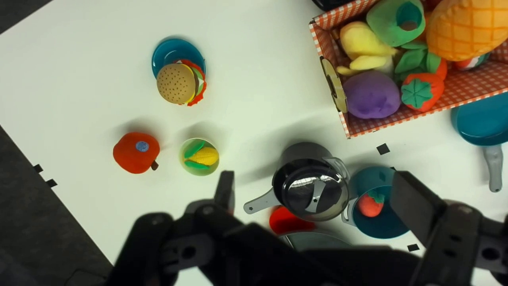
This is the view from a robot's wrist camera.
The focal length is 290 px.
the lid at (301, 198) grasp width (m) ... 0.11
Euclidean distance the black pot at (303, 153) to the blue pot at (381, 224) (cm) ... 22
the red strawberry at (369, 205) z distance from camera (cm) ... 54
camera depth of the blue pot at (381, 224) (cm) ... 55
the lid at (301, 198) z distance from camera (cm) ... 50
